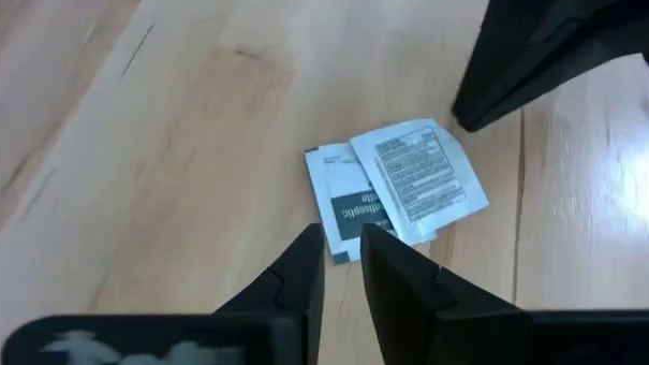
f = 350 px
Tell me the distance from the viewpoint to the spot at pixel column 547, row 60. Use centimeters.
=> ~13.1 cm
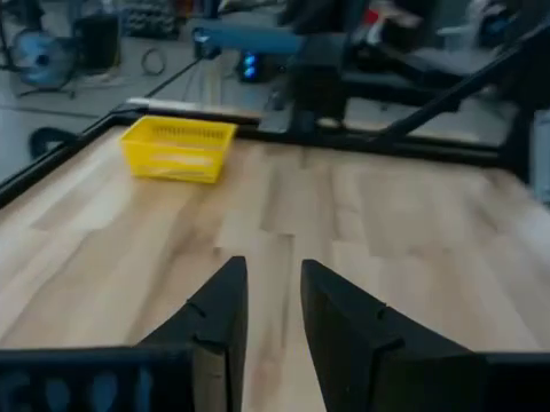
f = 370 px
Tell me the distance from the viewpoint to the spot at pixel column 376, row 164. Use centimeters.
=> ~64.1 cm
